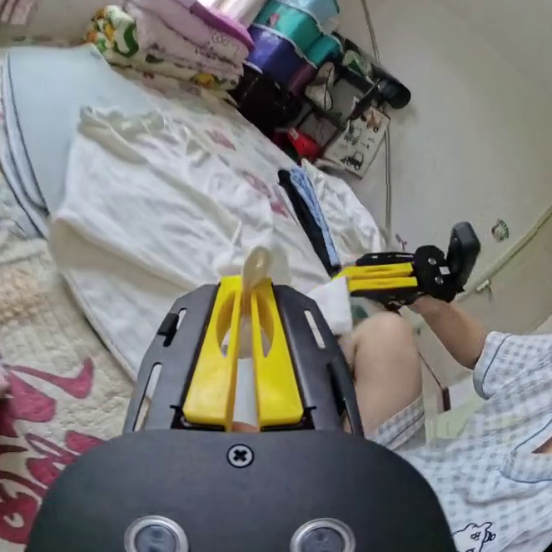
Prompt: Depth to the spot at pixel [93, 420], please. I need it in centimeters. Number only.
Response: 21.0

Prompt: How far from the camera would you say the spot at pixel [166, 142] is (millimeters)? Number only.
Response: 668

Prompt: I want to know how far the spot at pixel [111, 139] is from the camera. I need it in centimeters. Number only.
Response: 47.6

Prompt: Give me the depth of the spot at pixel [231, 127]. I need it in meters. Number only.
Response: 1.400

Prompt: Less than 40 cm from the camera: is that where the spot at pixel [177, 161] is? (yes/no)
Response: no

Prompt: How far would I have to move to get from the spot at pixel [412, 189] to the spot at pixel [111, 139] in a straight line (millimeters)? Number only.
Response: 3536

